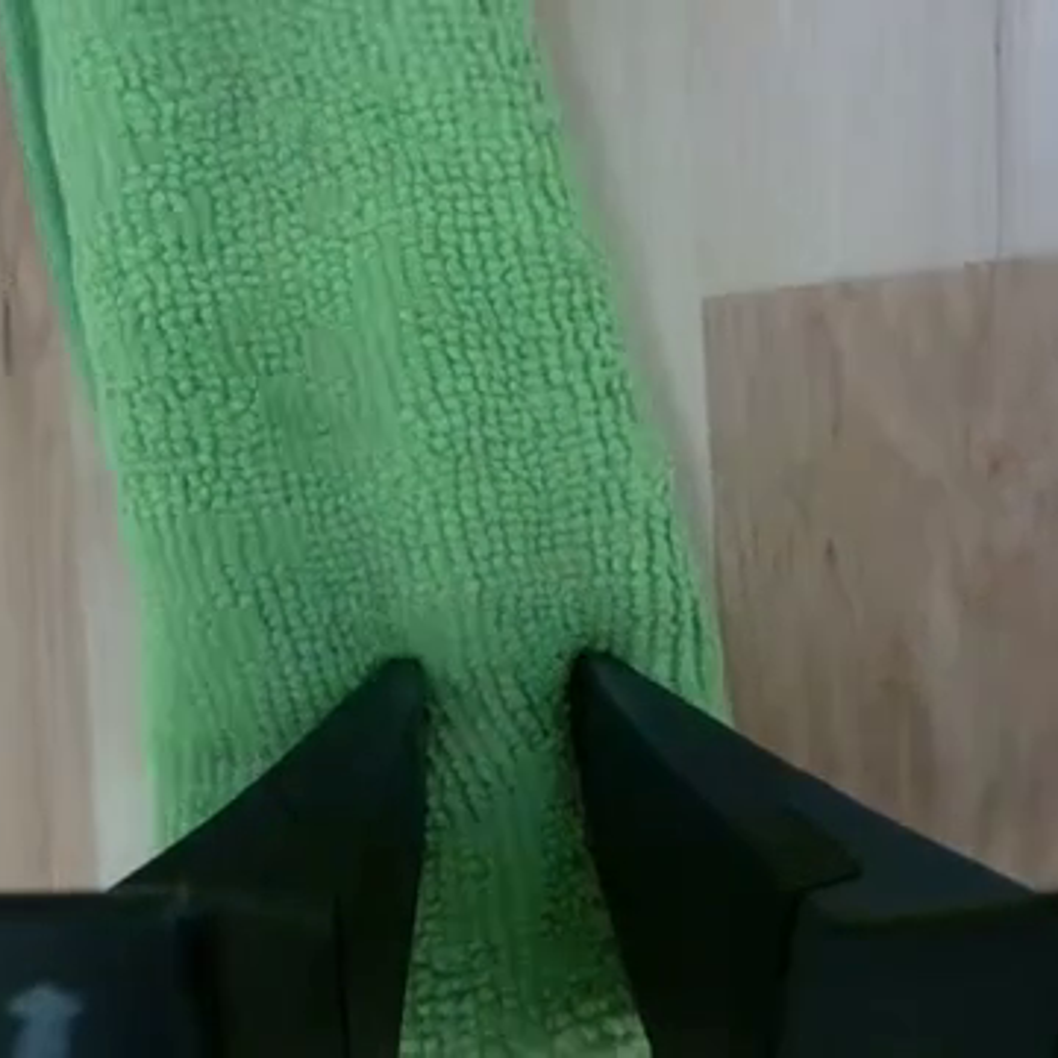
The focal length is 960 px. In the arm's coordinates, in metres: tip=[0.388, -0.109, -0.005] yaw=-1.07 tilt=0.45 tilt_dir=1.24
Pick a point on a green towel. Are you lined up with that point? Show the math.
Green towel: at (395, 498)
Spot straight below the gripper: (495, 706)
Offset right in the picture ≈ -0.011 m
Offset up in the picture ≈ 0.024 m
Picture right, in the arm's axes = (cos(yaw), sin(yaw)) = (cos(-1.07), sin(-1.07)) = (0.480, -0.877)
Picture up, in the arm's axes = (-sin(yaw), cos(yaw)) = (0.877, 0.480)
Move = offset right · picture right + offset up · picture up = -0.011 · (0.480, -0.877) + 0.024 · (0.877, 0.480) = (0.016, 0.021) m
New position = tip + move = (0.388, -0.109) + (0.016, 0.021) = (0.404, -0.088) m
Distance to move = √(0.016² + 0.021²) = 0.026 m
Lined up (within 0.02 m)? 0.026 ≥ 0.02, so no
